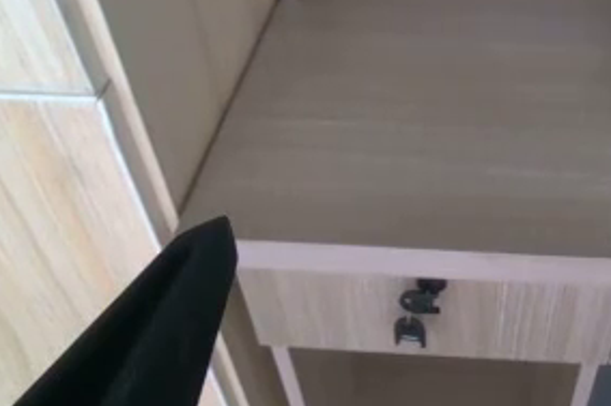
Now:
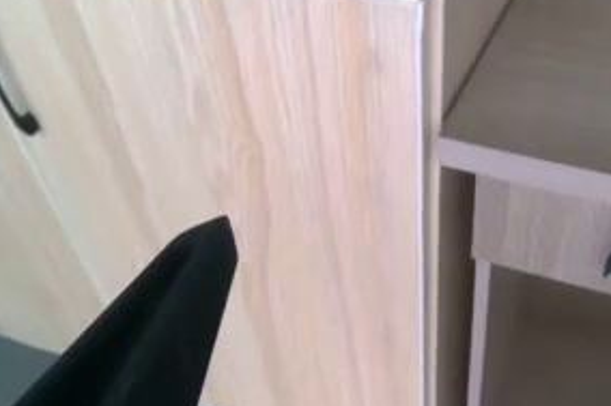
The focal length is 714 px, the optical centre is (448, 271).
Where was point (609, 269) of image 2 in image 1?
[400, 336]
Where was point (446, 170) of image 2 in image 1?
hidden
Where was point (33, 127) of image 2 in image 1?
out of view
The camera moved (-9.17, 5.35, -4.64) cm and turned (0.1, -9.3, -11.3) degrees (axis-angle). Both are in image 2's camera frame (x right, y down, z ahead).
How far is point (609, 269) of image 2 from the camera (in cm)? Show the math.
In image 1: (400, 336)
Lens distortion: small
Corrected for the turn = (400, 336) rotated by (-0.1, 9.3, 11.3) degrees = (503, 338)
Disparity in x = 503 - 609 = -106 px
Pixels from centre = 503 - 448 = 55 px
Depth = (focal length × move right - pixels from centre × move ahead) / disparity = (714 × (-9.17) - 55 × (-4.64)) / (-106) = (-6547.38 - (-255.2)) / (-106) = -6292.18 / (-106) = 59.4 cm
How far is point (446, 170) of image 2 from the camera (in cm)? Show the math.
In image 1: hidden, so can't triangulate
Depth by eye ≈ 60.7 cm
